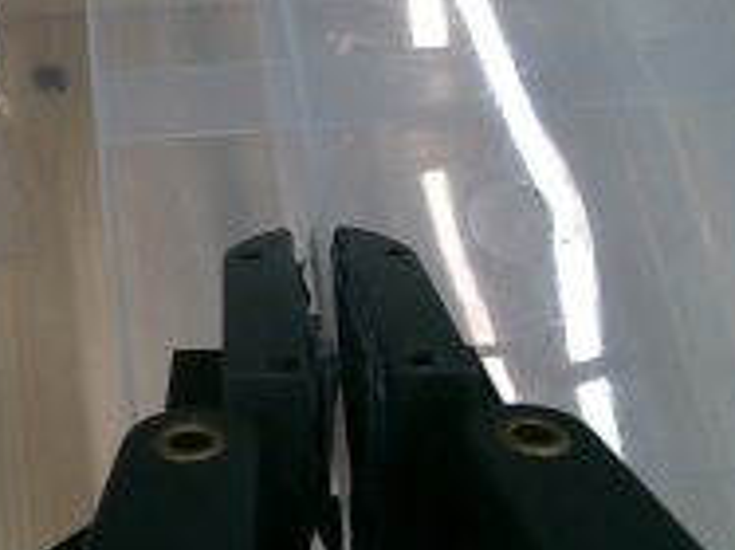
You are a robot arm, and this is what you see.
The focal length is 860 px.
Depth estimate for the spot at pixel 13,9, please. About 296mm.
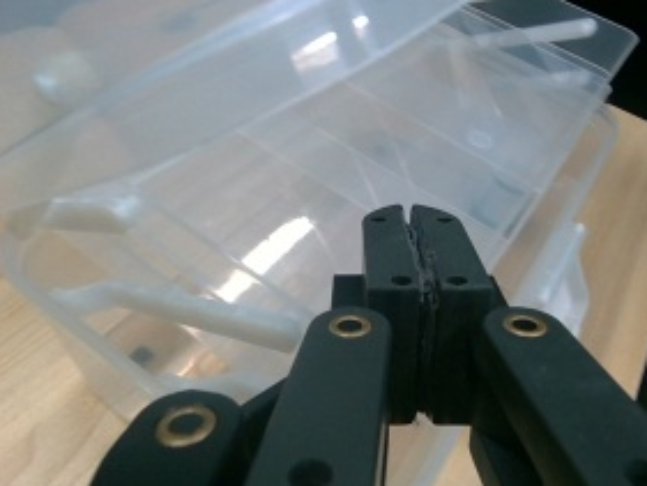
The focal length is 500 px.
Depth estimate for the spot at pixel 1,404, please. About 259mm.
